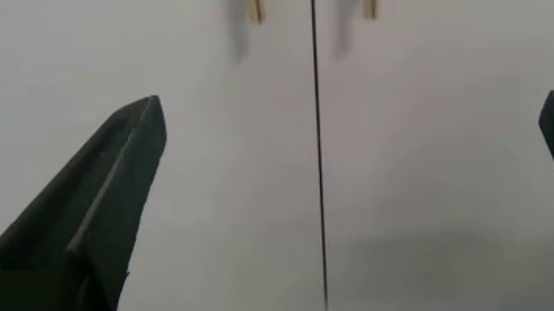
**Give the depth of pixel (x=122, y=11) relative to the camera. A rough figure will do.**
378 mm.

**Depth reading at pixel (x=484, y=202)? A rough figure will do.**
532 mm.

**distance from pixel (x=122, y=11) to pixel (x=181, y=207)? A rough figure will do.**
224 mm.

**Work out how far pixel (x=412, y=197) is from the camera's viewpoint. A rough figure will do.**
529 mm.

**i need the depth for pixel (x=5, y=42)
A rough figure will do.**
397 mm.

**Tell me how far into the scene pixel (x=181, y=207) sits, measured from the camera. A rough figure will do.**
536 mm.

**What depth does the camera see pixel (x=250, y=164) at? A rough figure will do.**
492 mm.

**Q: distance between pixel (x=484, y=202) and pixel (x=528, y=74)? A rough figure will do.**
168 mm.

